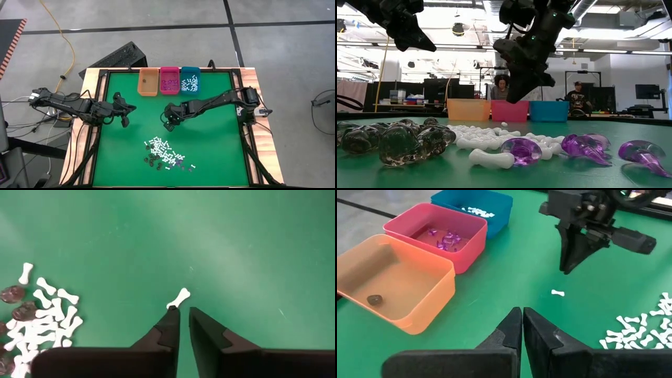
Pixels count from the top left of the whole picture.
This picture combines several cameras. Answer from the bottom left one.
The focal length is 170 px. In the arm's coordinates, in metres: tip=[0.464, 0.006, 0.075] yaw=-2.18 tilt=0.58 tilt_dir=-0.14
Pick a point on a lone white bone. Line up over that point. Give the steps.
Lone white bone: at (179, 298)
Spot straight below the gripper: (196, 312)
Gap right in the image ~ -0.016 m
Gap up in the image ~ 0.014 m
Image right, in the arm's axes = (cos(yaw), sin(yaw)) = (cos(-2.18), sin(-2.18)) = (-0.572, -0.820)
Image up, in the arm's axes = (-sin(yaw), cos(yaw)) = (0.820, -0.572)
Move = gap right * image right + gap up * image up = -0.016 * (-0.572, -0.820) + 0.014 * (0.820, -0.572) = (0.021, 0.005) m
Target = tip + move = (0.464, 0.006) + (0.021, 0.005) = (0.485, 0.011) m
Distance to move = sqrt(0.021**2 + 0.005**2) = 0.022 m
Lined up before moving (within 0.02 m)? 0.022 >= 0.02, so no
